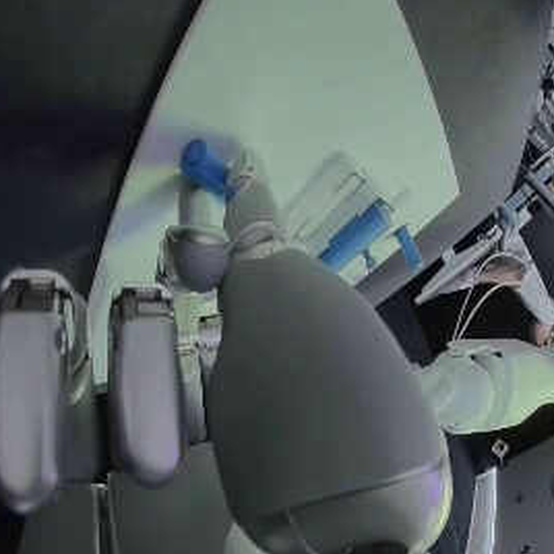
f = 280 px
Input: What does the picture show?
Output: A grey robot hand grips a blue cylindrical object over a pale table, with another blue object lying nearby and a cluttered room at the right.
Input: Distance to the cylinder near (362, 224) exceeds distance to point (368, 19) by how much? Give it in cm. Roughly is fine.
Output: 10 cm
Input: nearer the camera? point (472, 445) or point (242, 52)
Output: point (242, 52)
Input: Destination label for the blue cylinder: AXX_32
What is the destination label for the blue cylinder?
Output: AXX_32
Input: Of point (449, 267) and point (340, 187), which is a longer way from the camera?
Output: point (449, 267)
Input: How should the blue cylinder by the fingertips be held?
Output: Pinch it gently around its sides.
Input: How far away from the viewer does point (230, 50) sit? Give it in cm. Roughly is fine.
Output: 9 cm
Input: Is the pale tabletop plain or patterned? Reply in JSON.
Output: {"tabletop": "plain"}
